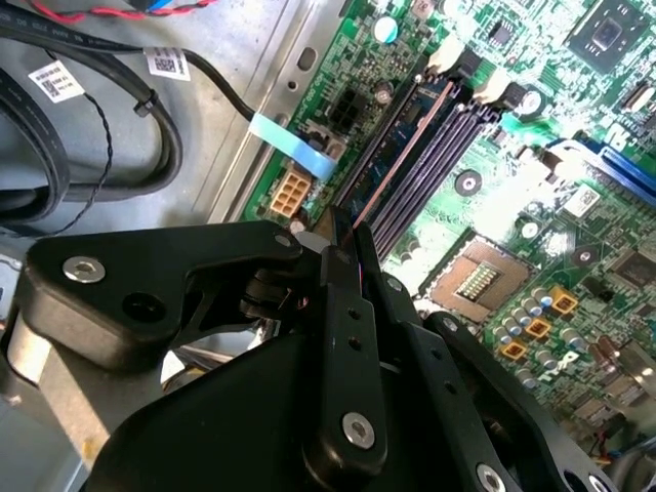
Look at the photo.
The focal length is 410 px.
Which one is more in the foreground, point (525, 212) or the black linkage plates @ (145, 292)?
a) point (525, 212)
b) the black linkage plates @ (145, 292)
b) the black linkage plates @ (145, 292)
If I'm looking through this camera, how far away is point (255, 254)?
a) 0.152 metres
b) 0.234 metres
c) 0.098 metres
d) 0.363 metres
c) 0.098 metres
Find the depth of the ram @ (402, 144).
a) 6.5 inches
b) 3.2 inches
a) 6.5 inches
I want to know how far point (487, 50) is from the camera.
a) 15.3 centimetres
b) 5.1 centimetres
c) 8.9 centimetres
a) 15.3 centimetres
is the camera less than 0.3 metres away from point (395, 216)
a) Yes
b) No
a) Yes
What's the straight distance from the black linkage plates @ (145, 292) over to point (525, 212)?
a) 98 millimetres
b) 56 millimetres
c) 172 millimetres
c) 172 millimetres
